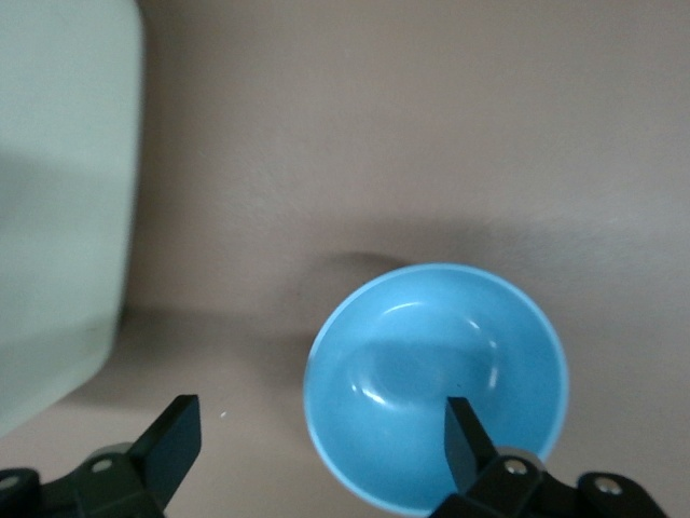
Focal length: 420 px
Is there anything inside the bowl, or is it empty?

It's empty

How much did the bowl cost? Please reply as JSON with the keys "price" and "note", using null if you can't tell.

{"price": null, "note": "The photo can't show what the bowl cost."}

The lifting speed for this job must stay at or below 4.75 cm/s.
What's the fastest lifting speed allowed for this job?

4.75 cm/s

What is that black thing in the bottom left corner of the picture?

A gripper finger

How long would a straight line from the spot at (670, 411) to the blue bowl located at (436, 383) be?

16.1 centimetres.

